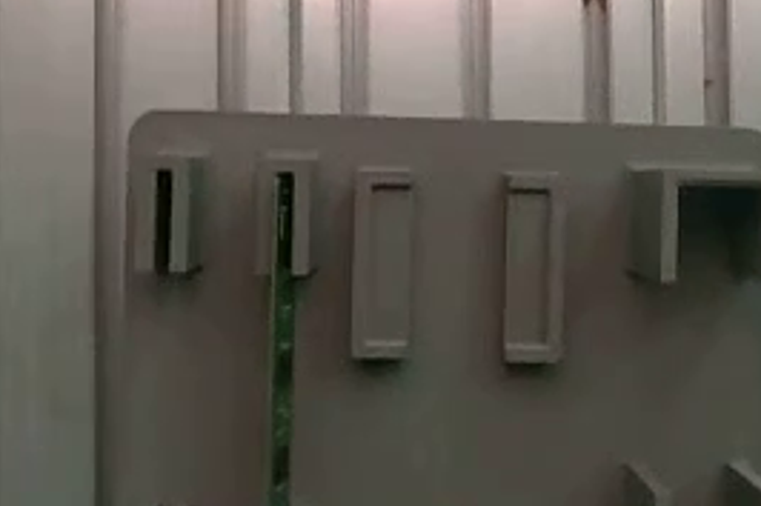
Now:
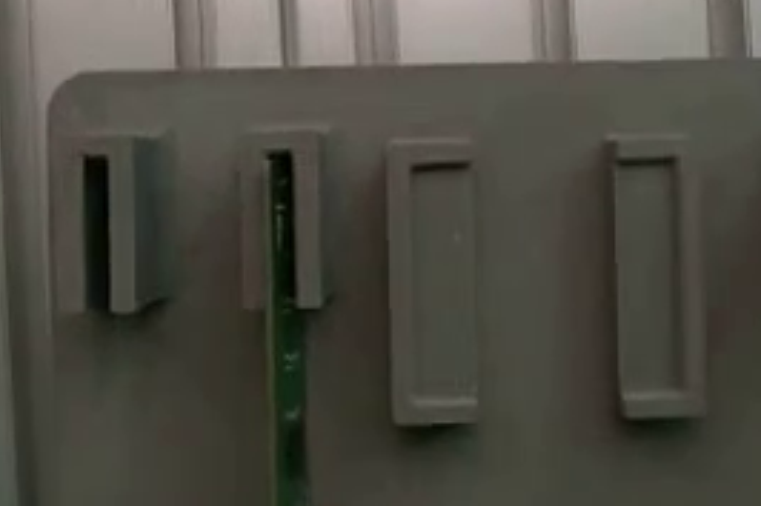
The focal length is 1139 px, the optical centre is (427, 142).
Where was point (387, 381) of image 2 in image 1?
[348, 328]
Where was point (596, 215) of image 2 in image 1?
[497, 224]
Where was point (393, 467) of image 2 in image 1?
[350, 387]
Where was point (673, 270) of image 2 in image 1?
[545, 263]
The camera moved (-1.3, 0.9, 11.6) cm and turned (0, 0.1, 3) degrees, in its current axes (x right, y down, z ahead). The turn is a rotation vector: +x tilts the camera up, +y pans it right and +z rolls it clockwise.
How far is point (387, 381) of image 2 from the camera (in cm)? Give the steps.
Match in image 1: (348, 328)
Lens distortion: small
Corrected for the turn = (348, 328) rotated by (0, -0.1, -3) degrees = (356, 332)
Parallax in y = 332 - 381 = -49 px
Pixels from centre = 332 - 142 = 190 px
Depth = (focal length · move down - pixels from centre · move ahead) / parallax = (1139 · 0.9 - 190 · 11.6) / (-49) = (1025.1 - 2204) / (-49) = -1178.9 / (-49) = 24.1 cm
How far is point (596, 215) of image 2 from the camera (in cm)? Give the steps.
Match in image 1: (497, 224)
Lens distortion: small
Corrected for the turn = (497, 224) rotated by (0, -0.1, -3) degrees = (499, 220)
Parallax in x = 499 - 596 = -97 px
Pixels from centre = 499 - 427 = 72 px
Depth = (focal length · move right - pixels from centre · move ahead) / parallax = (1139 · (-1.3) - 72 · 11.6) / (-97) = (-1480.7 - 835.2) / (-97) = -2315.9 / (-97) = 23.9 cm
